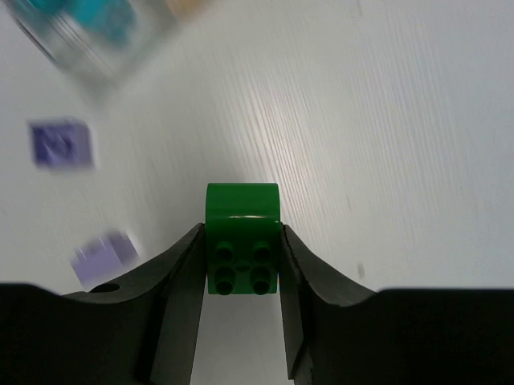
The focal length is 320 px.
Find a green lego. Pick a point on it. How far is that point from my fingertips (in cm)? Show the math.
Where the fingertips would meet: pixel (243, 232), depth ≈ 14.9 cm
Green lego: pixel (243, 224), depth ≈ 13.0 cm
Forward = object depth − fingertip depth = 13.0 − 14.9 = -1.9 cm
Right of the fingertips ≈ 0.1 cm
Down from the fingertips ≈ -0.5 cm
Straight-line distance = √(forward² + right² + down²) = √((-1.9)² + 0.1² + (-0.5)²) = 2.0 cm
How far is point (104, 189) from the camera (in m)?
0.242
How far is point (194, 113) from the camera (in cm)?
24.0
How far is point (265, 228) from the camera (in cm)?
13.2
